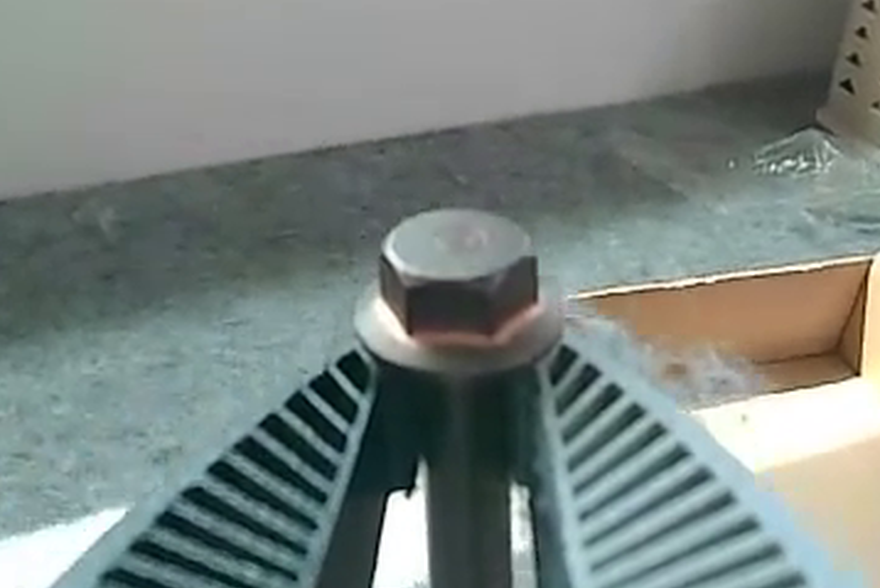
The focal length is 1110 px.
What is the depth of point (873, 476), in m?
0.398
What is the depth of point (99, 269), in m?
0.450
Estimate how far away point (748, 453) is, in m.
0.400
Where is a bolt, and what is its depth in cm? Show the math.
Location: (460, 269)
Opposite edges: (379, 274), (537, 274)
Size in pixels = 537 - 379 = 158 px
Real size ≈ 1.8 cm
Distance = focal length × real size / size in pixels = 1110 × 1.8 / 158 = 12.6 cm
